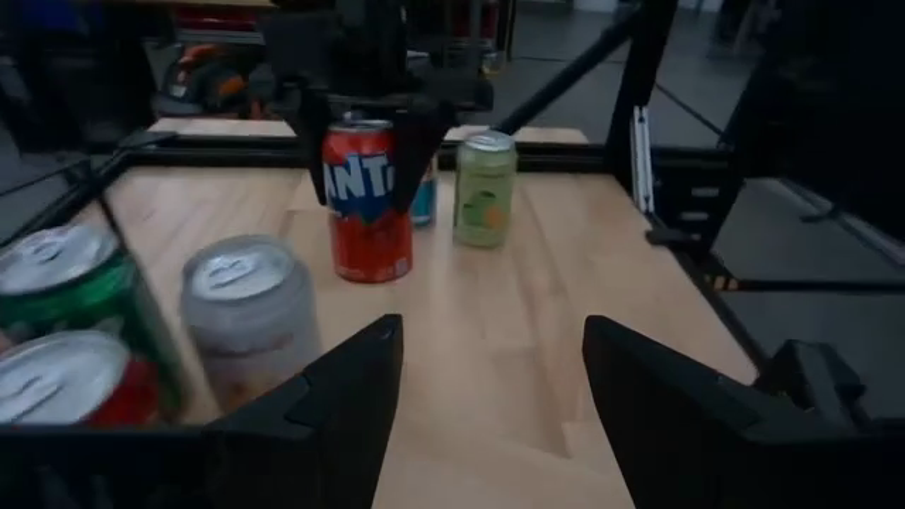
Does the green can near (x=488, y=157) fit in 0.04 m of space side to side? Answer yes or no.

No

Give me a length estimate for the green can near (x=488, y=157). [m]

The actual length of the green can near (x=488, y=157) is close to 0.129 m.

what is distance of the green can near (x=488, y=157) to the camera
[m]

The green can near (x=488, y=157) is at a depth of 0.474 m.

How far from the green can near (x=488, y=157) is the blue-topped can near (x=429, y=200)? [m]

The vector from the blue-topped can near (x=429, y=200) to the green can near (x=488, y=157) has a length of 0.110 m.

